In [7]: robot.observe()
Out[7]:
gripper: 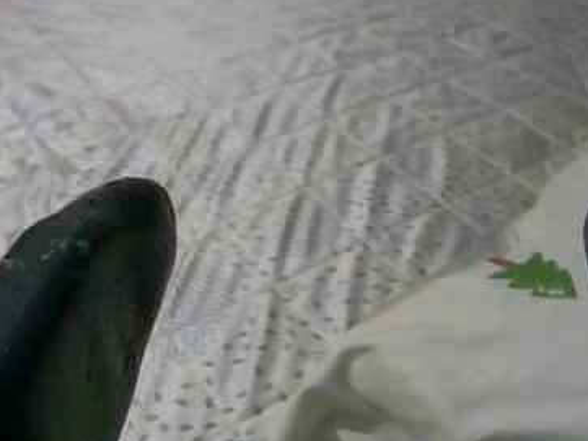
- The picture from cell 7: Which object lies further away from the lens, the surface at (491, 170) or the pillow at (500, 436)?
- The surface at (491, 170)
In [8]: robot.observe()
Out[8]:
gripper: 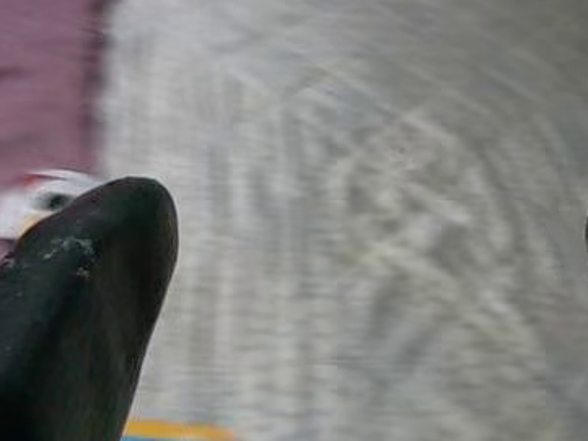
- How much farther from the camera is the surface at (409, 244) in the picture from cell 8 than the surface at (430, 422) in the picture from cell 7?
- 8.7 inches
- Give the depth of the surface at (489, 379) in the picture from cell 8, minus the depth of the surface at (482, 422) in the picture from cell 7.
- 6.1 inches
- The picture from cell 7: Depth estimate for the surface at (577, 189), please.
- 17.7 inches
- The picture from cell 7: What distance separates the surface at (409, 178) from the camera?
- 26.8 inches
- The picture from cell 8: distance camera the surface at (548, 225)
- 24.9 inches
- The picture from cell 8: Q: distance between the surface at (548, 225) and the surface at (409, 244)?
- 6.2 inches
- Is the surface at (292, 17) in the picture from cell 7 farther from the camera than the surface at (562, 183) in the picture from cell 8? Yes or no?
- Yes
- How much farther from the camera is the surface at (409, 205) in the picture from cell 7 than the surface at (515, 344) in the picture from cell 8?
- 4.8 inches
